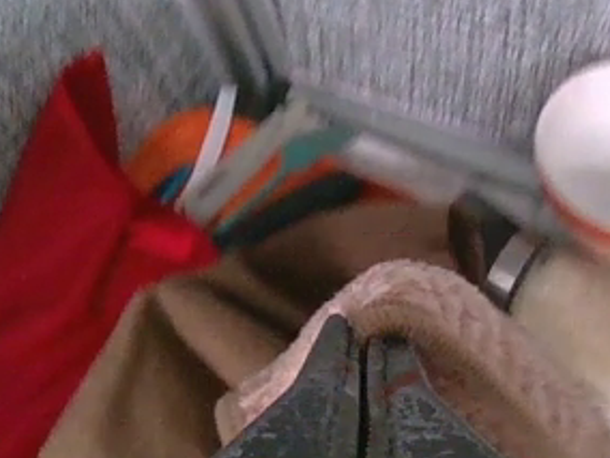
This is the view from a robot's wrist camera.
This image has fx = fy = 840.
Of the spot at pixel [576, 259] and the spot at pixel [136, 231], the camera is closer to the spot at pixel [576, 259].
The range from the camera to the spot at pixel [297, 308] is 0.408 meters.
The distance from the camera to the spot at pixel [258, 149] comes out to 0.541 meters.
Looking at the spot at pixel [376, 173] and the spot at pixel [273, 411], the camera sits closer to the spot at pixel [273, 411].
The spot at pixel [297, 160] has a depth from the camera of 0.531 meters.
